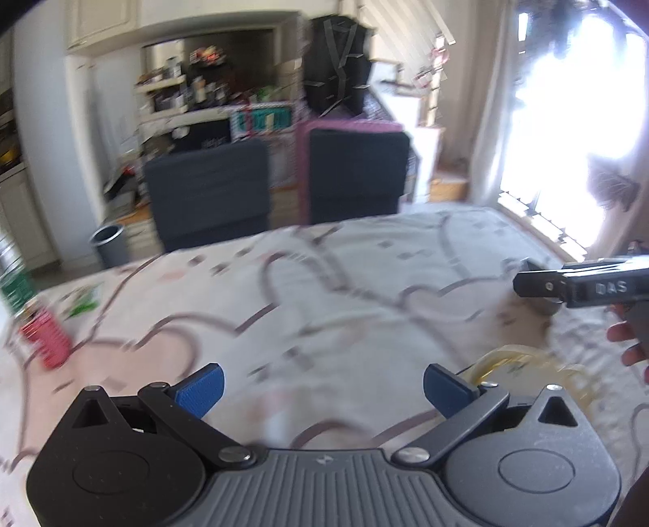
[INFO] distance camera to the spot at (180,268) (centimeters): 48.9
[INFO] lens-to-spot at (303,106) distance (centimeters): 165.4
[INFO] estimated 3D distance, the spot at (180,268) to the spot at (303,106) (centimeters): 164.8
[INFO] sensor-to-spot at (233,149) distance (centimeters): 76.8
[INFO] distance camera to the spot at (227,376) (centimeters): 33.8
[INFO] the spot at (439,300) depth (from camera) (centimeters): 45.0
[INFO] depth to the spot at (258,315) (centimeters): 41.6
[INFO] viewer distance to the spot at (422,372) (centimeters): 35.3
